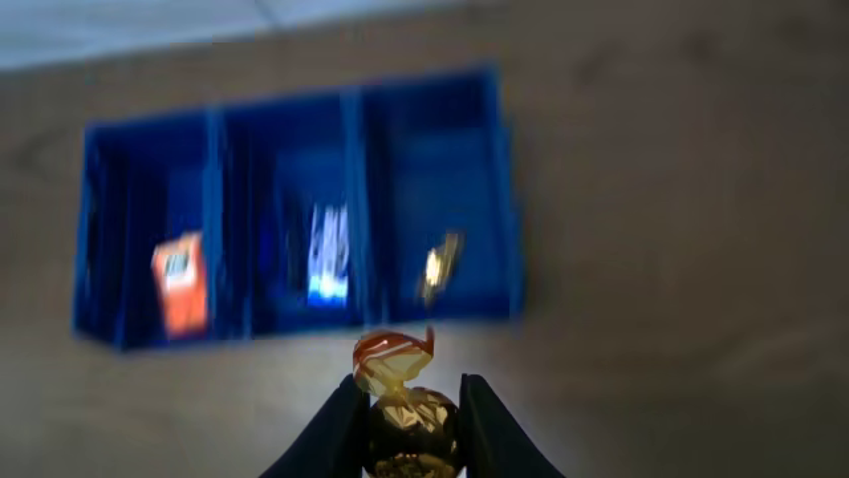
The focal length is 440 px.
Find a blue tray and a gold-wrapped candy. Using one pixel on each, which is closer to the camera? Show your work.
Blue tray: pixel (390, 148), depth ≈ 36.0 cm
Gold-wrapped candy: pixel (414, 416), depth ≈ 8.4 cm
Depths: 8.4 < 36.0
Answer: gold-wrapped candy
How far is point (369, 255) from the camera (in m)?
0.285
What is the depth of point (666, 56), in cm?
35.6
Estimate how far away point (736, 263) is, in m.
0.319
